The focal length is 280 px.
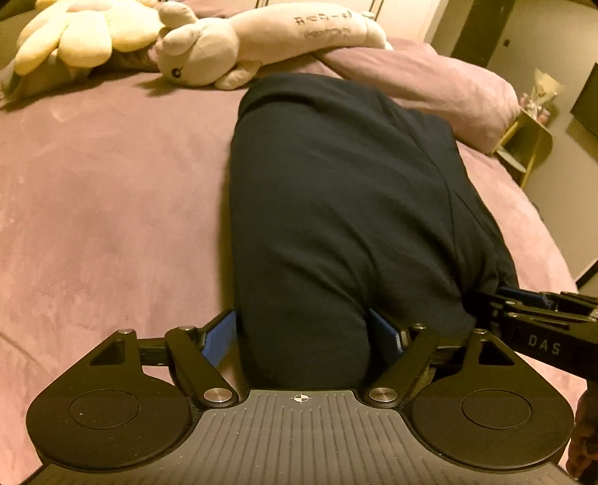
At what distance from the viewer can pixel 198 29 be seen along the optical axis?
1.351 ft

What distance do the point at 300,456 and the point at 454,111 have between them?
2.501 feet

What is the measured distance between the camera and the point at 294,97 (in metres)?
0.25

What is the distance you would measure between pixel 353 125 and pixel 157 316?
0.743 ft

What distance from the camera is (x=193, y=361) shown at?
76 mm

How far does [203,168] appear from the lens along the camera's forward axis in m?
0.33

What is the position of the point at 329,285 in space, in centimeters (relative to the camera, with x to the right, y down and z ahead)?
(1.6, 1.9, 14.1)

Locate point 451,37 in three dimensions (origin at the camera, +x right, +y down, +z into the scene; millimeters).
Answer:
(1807, -2482, 2216)

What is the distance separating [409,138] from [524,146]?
2222 mm

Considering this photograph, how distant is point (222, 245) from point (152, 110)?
13.57 inches

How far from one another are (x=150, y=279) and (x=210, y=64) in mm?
489

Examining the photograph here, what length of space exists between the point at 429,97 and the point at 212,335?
70.7cm

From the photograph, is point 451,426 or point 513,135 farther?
point 513,135

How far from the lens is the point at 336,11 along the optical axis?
1.682ft

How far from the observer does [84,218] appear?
0.760ft

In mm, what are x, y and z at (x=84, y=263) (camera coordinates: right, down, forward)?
(-194, 14, 201)

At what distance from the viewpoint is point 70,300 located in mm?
175

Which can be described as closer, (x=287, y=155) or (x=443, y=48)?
(x=287, y=155)

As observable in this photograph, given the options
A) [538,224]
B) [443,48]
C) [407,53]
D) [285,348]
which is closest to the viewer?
[285,348]

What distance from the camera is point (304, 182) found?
177 mm

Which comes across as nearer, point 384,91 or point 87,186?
point 87,186

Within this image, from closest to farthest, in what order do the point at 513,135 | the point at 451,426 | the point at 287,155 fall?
the point at 451,426 → the point at 287,155 → the point at 513,135

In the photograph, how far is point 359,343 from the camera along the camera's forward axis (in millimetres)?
134
